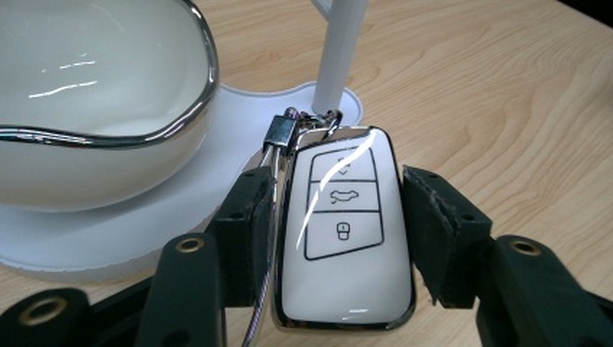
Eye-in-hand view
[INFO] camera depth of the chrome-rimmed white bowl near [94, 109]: 0.193 m
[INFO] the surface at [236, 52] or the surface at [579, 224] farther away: the surface at [236, 52]
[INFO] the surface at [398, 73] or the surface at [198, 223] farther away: the surface at [398, 73]
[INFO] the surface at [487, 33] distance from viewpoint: 0.360 m
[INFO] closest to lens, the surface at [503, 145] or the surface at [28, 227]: the surface at [28, 227]
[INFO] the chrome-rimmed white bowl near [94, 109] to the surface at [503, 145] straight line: 0.300 m
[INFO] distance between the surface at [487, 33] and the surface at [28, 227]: 0.448 m
